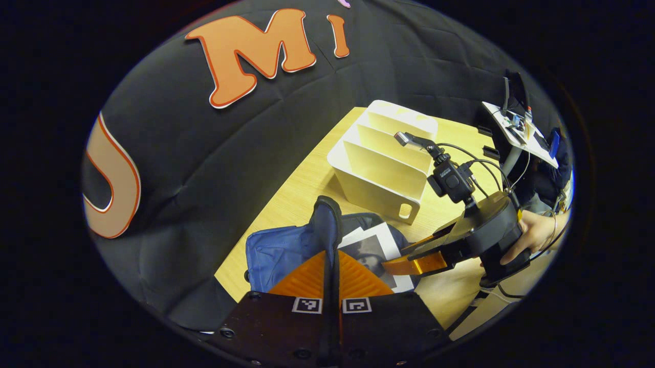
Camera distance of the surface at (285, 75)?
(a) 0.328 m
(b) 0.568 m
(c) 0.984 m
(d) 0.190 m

a

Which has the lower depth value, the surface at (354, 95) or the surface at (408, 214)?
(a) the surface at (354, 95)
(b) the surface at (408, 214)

b

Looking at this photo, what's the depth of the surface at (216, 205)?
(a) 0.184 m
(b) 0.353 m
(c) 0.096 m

b

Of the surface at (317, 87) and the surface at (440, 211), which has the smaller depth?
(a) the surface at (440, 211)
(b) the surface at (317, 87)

a

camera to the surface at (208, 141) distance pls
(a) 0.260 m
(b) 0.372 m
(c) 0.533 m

a

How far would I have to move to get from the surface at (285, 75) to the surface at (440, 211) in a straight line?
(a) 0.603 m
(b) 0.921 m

a

